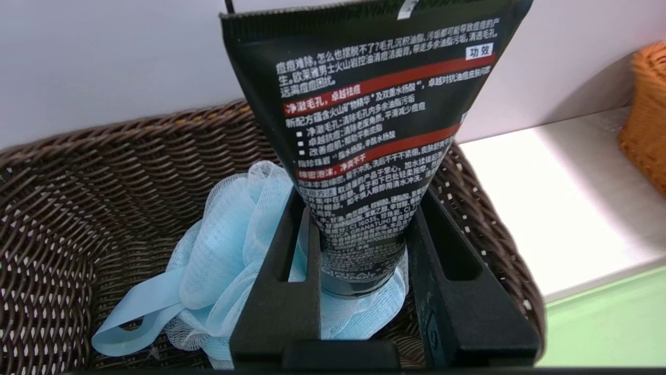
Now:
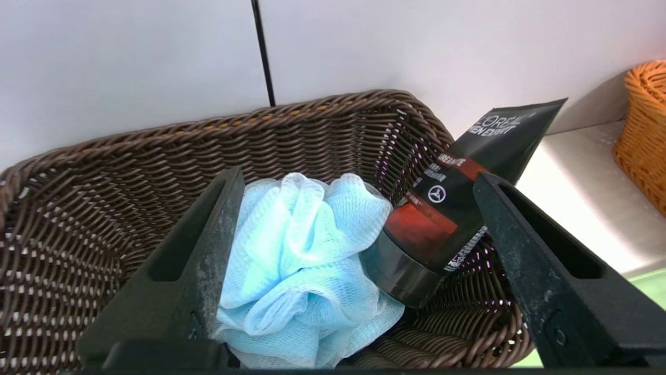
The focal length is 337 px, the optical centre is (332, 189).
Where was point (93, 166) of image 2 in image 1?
[55, 165]
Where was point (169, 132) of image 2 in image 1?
[137, 126]
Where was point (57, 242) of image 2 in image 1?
[18, 248]
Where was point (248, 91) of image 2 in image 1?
[223, 80]
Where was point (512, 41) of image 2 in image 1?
hidden
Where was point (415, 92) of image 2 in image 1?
hidden
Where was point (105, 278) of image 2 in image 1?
[76, 285]
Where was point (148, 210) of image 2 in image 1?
[122, 211]
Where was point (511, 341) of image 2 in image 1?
hidden
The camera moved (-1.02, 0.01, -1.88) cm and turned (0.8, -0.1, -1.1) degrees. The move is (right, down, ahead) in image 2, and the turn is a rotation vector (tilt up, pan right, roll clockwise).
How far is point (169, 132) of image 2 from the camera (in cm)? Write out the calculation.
Match in image 1: (137, 126)
Lens distortion: small
With the camera's turn undone = (137, 126) rotated by (-0.8, 0.1, 1.1) degrees = (139, 127)
Parallax in x = 139 - 169 = -30 px
Pixels from centre = 139 - 332 = -193 px
Depth = (focal length * move right - pixels from centre * move ahead) / parallax = (337 * (-1.02) - (-193) * (-1.88)) / (-30) = (-343.74 - 362.84) / (-30) = -706.58 / (-30) = 23.6 cm
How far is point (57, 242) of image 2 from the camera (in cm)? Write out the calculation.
Match in image 1: (18, 248)
Lens distortion: small
With the camera's turn undone = (18, 248) rotated by (-0.8, 0.1, 1.1) degrees = (17, 247)
Parallax in x = 17 - 57 = -40 px
Pixels from centre = 17 - 332 = -315 px
Depth = (focal length * move right - pixels from centre * move ahead) / parallax = (337 * (-1.02) - (-315) * (-1.88)) / (-40) = (-343.74 - 592.2) / (-40) = -935.94 / (-40) = 23.4 cm
